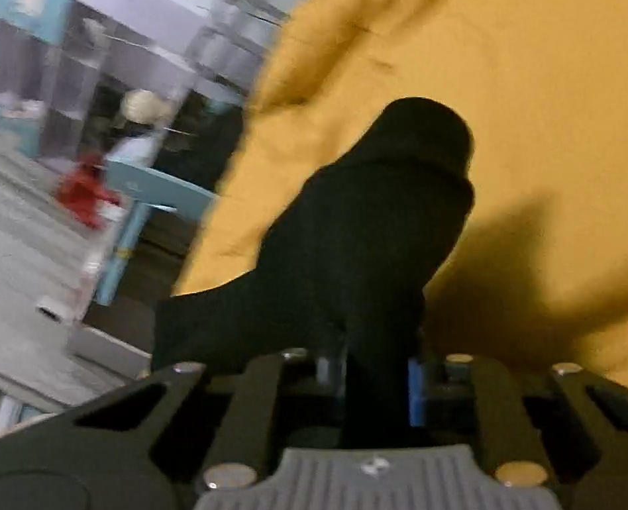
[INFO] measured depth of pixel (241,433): 7.0 cm
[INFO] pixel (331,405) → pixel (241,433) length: 2.9 cm
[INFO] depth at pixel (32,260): 239.9 cm
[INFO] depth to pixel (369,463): 6.0 cm
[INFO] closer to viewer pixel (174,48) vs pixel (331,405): Pixel (331,405)
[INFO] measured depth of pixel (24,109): 229.8 cm
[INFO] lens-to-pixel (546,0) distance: 30.9 cm
